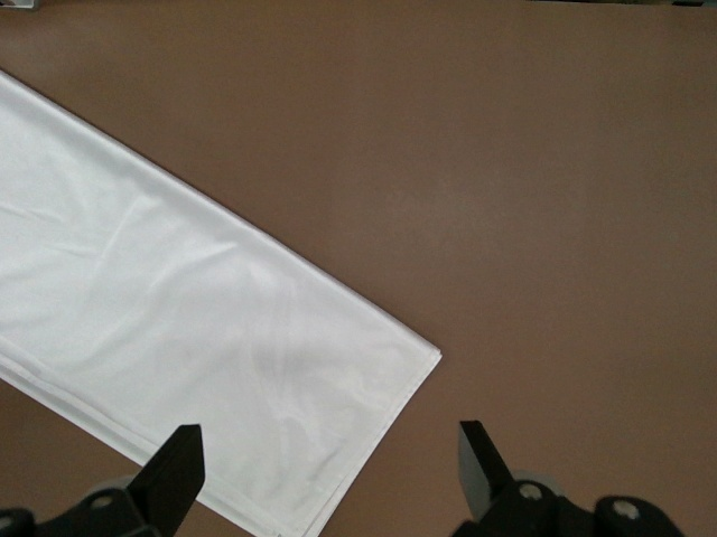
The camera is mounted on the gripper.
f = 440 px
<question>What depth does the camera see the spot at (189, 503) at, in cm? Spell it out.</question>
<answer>Thirteen centimetres.</answer>
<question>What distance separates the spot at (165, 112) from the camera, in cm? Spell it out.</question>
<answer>Fifty-seven centimetres.</answer>
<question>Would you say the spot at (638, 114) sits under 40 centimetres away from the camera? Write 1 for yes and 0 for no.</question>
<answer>0</answer>
